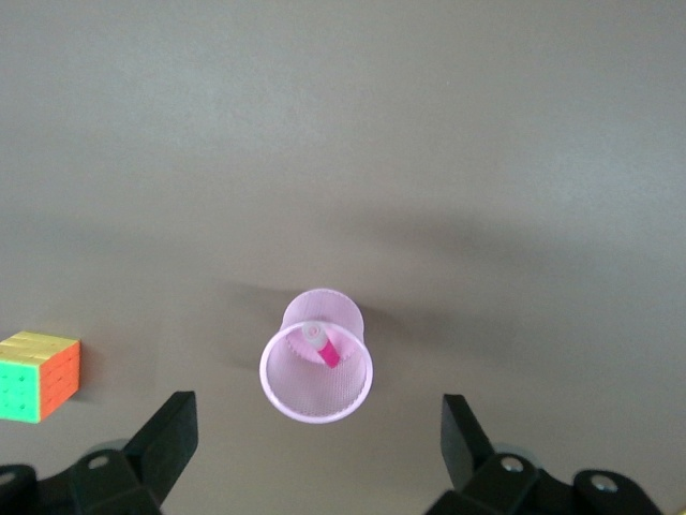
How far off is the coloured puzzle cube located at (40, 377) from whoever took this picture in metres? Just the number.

0.380

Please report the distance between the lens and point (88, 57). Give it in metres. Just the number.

0.367

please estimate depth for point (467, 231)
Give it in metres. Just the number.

0.401

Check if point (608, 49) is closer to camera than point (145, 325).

yes

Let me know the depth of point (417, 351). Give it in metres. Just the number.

0.430

